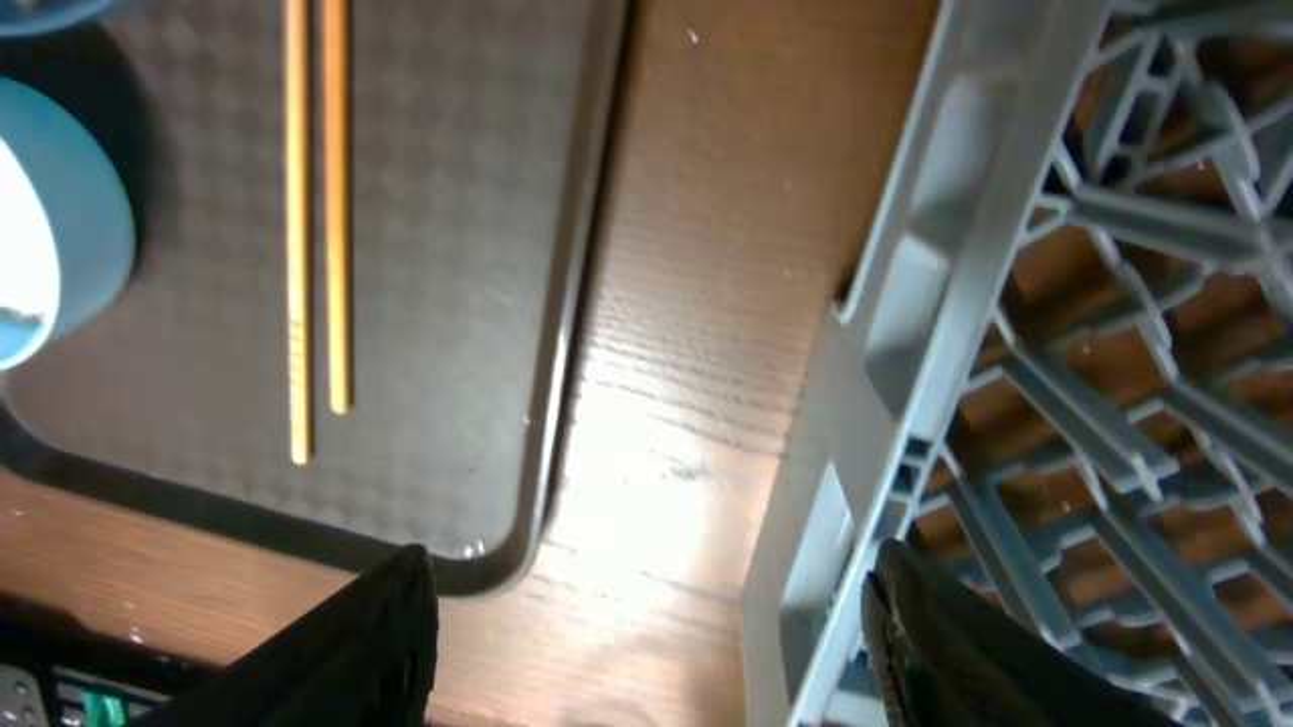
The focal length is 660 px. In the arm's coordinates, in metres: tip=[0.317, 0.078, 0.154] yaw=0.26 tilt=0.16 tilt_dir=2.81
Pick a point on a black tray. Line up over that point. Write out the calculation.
Black tray: at (146, 404)
Spot straight below the gripper: (702, 308)
Gap right in the image ≈ -0.263 m
Gap up in the image ≈ -0.059 m
Image right, in the arm's axes = (cos(yaw), sin(yaw)) = (cos(0.26), sin(0.26)) = (0.966, 0.257)
Image up, in the arm's axes = (-sin(yaw), cos(yaw)) = (-0.257, 0.966)
Move = gap right × image right + gap up × image up = -0.263 × (0.966, 0.257) + (-0.059) × (-0.257, 0.966) = (-0.239, -0.125) m
Target = tip + move = (0.317, 0.078) + (-0.239, -0.125) = (0.078, -0.047) m
Distance to move = √((-0.239)² + (-0.125)²) = 0.270 m
Lined up to begin with (within 0.02 m)? 0.270 ≥ 0.02, so no
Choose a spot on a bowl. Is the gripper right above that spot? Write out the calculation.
Bowl: at (65, 204)
Spot straight below the gripper: (702, 308)
Gap right in the image ≈ -0.229 m
Gap up in the image ≈ 0.039 m
Image right, in the arm's axes = (cos(yaw), sin(yaw)) = (cos(0.26), sin(0.26)) = (0.966, 0.257)
Image up, in the arm's axes = (-sin(yaw), cos(yaw)) = (-0.257, 0.966)
Move = gap right × image right + gap up × image up = -0.229 × (0.966, 0.257) + 0.039 × (-0.257, 0.966) = (-0.231, -0.021) m
Target = tip + move = (0.317, 0.078) + (-0.231, -0.021) = (0.086, 0.057) m
Distance to move = √((-0.231)² + (-0.021)²) = 0.232 m
Lined up (within 0.02 m)? 0.232 ≥ 0.02, so no
